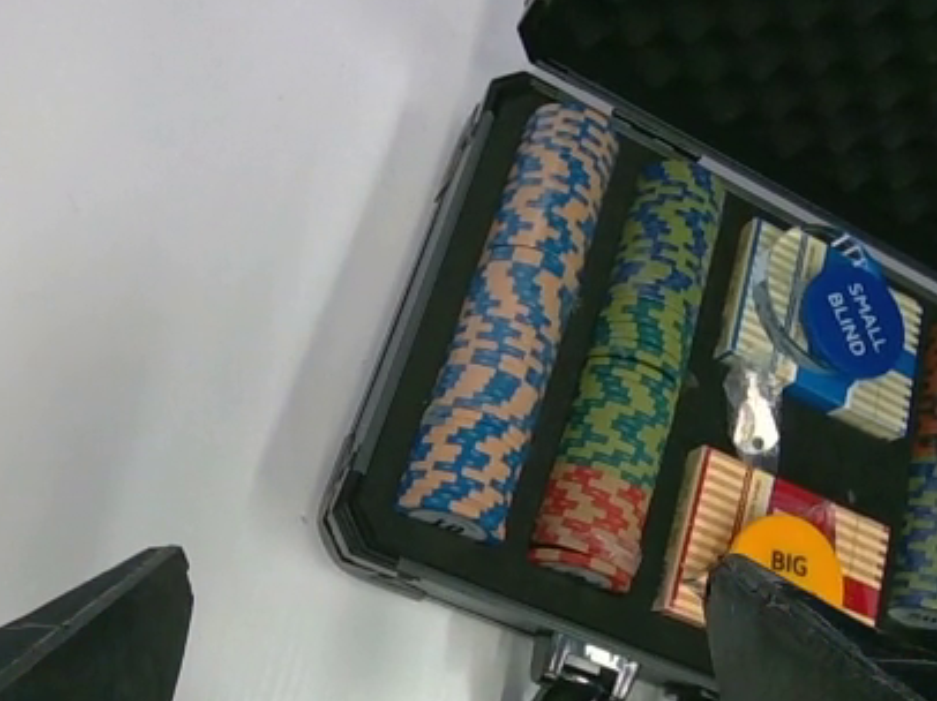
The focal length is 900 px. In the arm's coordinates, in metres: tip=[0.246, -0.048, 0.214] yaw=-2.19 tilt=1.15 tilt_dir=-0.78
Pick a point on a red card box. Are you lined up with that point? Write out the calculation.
Red card box: at (714, 536)
Going straight down, the gripper lands at: (266, 644)
Gap right in the picture ≈ 0.154 m
Gap up in the picture ≈ 0.039 m
Picture right, in the arm's axes = (cos(yaw), sin(yaw)) = (cos(-2.19), sin(-2.19)) = (-0.580, -0.814)
Picture up, in the arm's axes = (-sin(yaw), cos(yaw)) = (0.814, -0.580)
Move = gap right × picture right + gap up × picture up = 0.154 × (-0.580, -0.814) + 0.039 × (0.814, -0.580) = (-0.058, -0.148) m
Goal = tip + move = (0.246, -0.048) + (-0.058, -0.148) = (0.188, -0.196) m
Distance to move = √((-0.058)² + (-0.148)²) = 0.159 m
Lined up (within 0.02 m)? 0.159 ≥ 0.02, so no
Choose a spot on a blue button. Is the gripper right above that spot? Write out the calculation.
Blue button: at (848, 319)
Going straight down, the gripper lands at: (266, 644)
Gap right in the picture ≈ 0.214 m
Gap up in the picture ≈ 0.127 m
Picture right, in the arm's axes = (cos(yaw), sin(yaw)) = (cos(-2.19), sin(-2.19)) = (-0.580, -0.814)
Picture up, in the arm's axes = (-sin(yaw), cos(yaw)) = (0.814, -0.580)
Move = gap right × picture right + gap up × picture up = 0.214 × (-0.580, -0.814) + 0.127 × (0.814, -0.580) = (-0.021, -0.248) m
Goal = tip + move = (0.246, -0.048) + (-0.021, -0.248) = (0.225, -0.296) m
Distance to move = √((-0.021)² + (-0.248)²) = 0.249 m
Lined up (within 0.02 m)? 0.249 ≥ 0.02, so no
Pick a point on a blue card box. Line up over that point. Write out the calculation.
Blue card box: at (882, 393)
Going straight down, the gripper lands at: (266, 644)
Gap right in the picture ≈ 0.241 m
Gap up in the picture ≈ 0.103 m
Picture right, in the arm's axes = (cos(yaw), sin(yaw)) = (cos(-2.19), sin(-2.19)) = (-0.580, -0.814)
Picture up, in the arm's axes = (-sin(yaw), cos(yaw)) = (0.814, -0.580)
Move = gap right × picture right + gap up × picture up = 0.241 × (-0.580, -0.814) + 0.103 × (0.814, -0.580) = (-0.056, -0.256) m
Goal = tip + move = (0.246, -0.048) + (-0.056, -0.256) = (0.190, -0.304) m
Distance to move = √((-0.056)² + (-0.256)²) = 0.262 m
Already lined up (within 0.02 m)? 0.262 ≥ 0.02, so no
